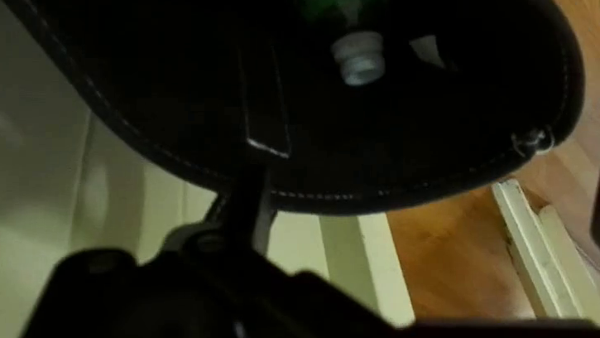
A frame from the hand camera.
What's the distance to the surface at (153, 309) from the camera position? 113 mm.
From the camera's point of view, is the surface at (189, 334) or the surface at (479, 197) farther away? The surface at (479, 197).
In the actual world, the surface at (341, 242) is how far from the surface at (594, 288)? 1330 mm.
